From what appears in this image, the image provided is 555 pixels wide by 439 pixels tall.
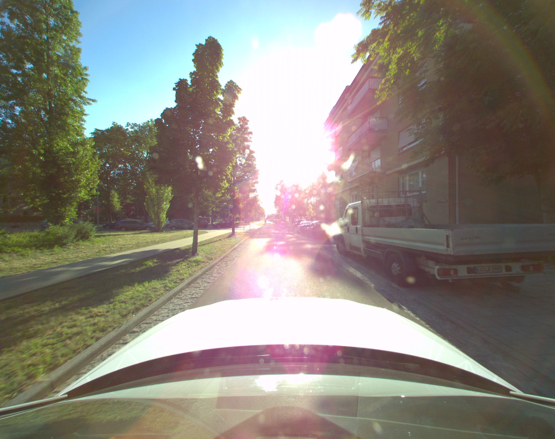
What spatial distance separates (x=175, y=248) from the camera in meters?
10.3

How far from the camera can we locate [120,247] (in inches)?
419

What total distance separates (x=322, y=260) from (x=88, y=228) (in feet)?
41.3

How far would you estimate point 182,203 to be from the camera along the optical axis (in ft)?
128

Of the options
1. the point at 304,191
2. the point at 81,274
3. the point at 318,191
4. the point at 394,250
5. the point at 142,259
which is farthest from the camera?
the point at 304,191

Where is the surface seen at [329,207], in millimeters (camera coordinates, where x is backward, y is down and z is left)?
(-30067, -1535, -6964)

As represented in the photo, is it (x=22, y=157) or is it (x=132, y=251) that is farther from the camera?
(x=22, y=157)

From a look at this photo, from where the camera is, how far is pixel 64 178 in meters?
15.4

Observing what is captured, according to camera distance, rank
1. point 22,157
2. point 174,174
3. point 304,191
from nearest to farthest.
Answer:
point 174,174, point 22,157, point 304,191

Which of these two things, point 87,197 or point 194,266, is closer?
point 194,266

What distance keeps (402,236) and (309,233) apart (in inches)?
535

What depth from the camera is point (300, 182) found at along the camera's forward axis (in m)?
58.7

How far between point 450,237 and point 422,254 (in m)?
0.73

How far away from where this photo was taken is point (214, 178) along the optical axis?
7.02m

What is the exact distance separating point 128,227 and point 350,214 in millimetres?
28691

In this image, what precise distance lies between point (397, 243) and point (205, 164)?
618cm

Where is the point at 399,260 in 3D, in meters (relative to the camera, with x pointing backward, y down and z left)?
(-4.76, 0.96, -2.71)

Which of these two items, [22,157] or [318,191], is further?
[318,191]

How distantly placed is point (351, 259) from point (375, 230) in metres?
2.54

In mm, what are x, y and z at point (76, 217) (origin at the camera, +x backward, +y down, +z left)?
(-16366, -22, 16149)

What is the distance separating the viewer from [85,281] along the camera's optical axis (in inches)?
193

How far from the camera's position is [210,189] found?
28.1 ft

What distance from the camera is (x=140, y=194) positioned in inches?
1436
